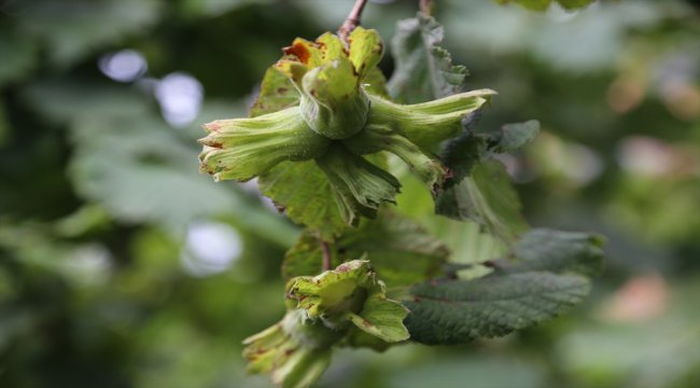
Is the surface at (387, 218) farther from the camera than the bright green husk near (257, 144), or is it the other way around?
the surface at (387, 218)
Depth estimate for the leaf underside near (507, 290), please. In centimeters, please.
46.9 cm
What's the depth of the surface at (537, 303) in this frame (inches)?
18.3 in
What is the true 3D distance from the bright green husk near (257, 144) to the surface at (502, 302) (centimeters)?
9.7 cm
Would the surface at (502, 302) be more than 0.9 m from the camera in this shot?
no
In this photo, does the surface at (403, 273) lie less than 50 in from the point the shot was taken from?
yes
